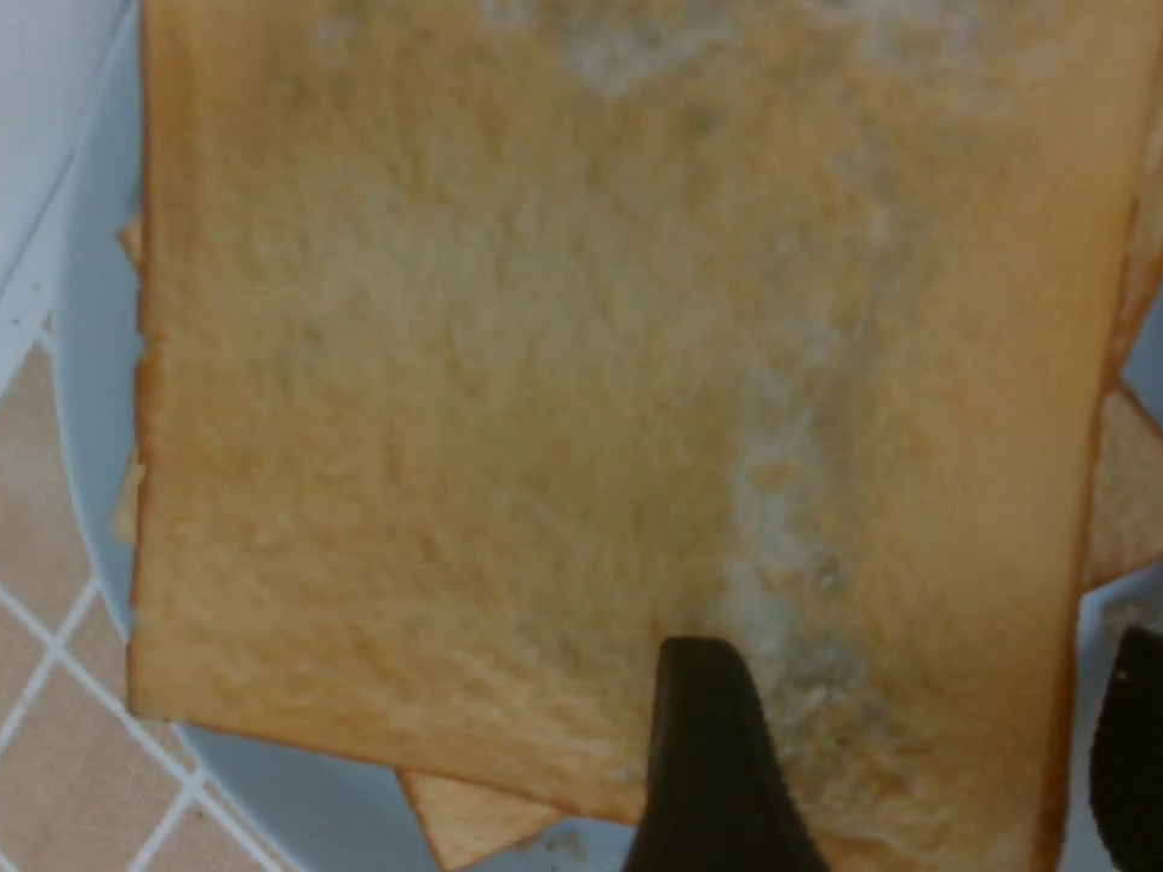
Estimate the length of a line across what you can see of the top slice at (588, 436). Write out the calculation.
Real span ~ 12.4 cm
Edges: (138, 436), (1162, 436)
Span in the image = 1162 - 138 = 1024 px
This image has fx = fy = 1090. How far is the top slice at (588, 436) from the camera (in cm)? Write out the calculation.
Depth = focal length * real span / span in the image = 1090 * 12.4 / 1024 = 13.2 cm
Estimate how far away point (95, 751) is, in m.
0.211
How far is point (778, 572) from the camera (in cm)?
11.4
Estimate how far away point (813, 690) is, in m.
0.113
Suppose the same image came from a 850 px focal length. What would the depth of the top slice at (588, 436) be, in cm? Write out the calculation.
Depth = focal length * real span / span in the image = 850 * 12.4 / 1024 = 10.3 cm
